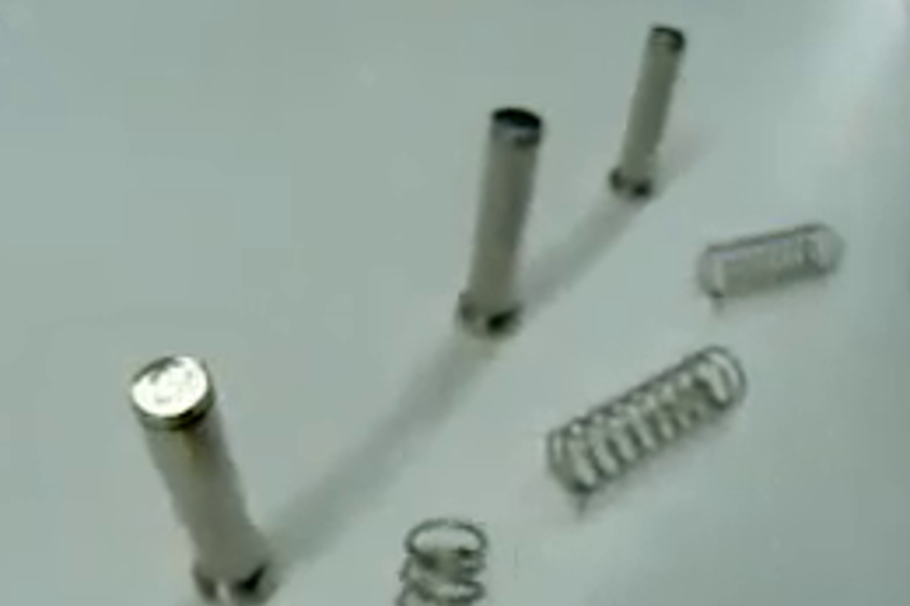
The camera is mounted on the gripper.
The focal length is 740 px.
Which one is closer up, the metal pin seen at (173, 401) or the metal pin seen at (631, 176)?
The metal pin seen at (173, 401).

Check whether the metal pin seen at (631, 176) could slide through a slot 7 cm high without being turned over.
Yes.

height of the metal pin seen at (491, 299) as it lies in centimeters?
~5.8 cm.

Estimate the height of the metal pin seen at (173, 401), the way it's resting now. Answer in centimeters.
~5.9 cm.

